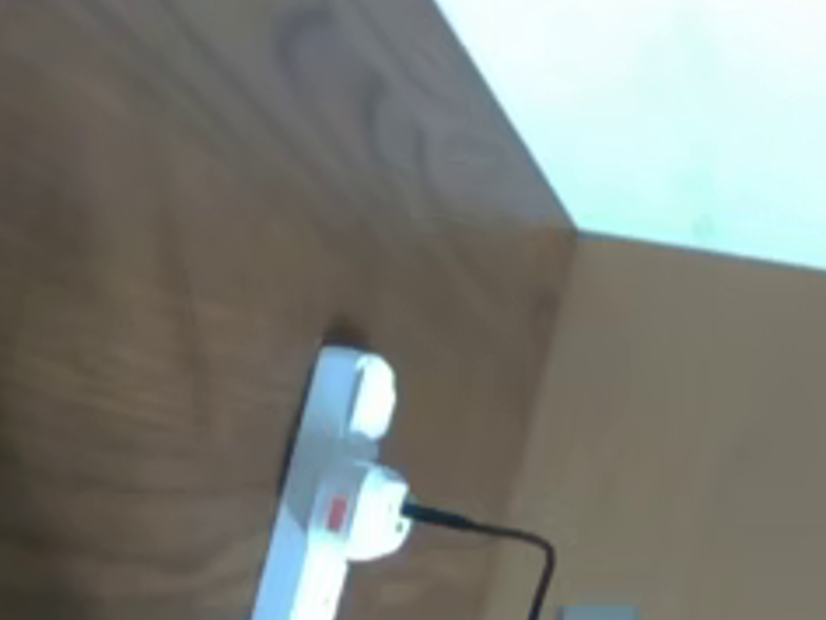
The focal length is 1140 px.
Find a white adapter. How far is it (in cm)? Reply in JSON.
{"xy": [337, 520], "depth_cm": 59.2}
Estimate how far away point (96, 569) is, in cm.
46.7
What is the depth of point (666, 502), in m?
1.002
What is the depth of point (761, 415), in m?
0.992
